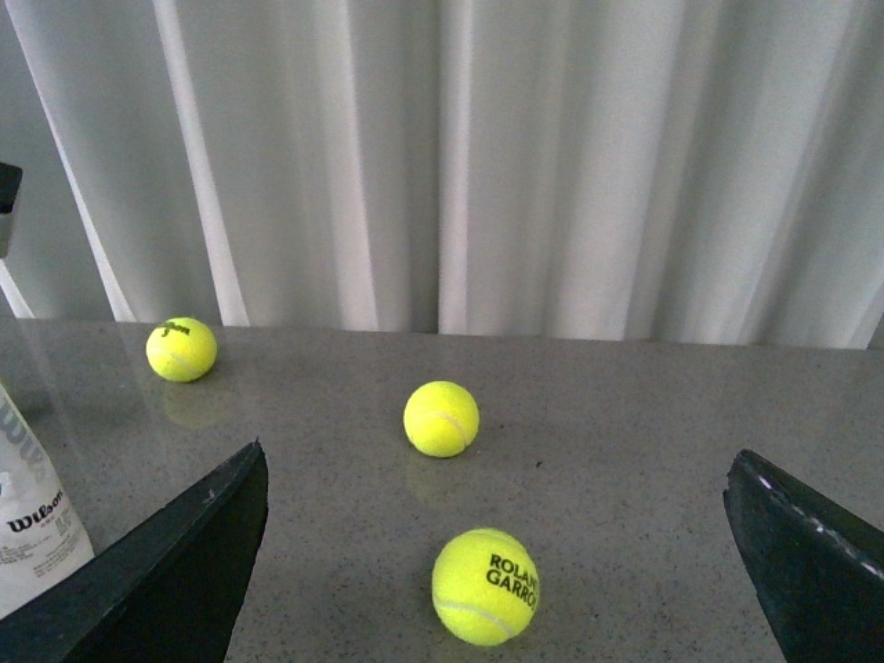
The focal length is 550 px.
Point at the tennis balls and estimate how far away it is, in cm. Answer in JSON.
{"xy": [442, 419], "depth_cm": 47.0}
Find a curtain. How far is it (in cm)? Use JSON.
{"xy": [554, 167], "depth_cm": 61.8}
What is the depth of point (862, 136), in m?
0.578
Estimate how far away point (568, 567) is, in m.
0.402
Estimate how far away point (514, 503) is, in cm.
45.7
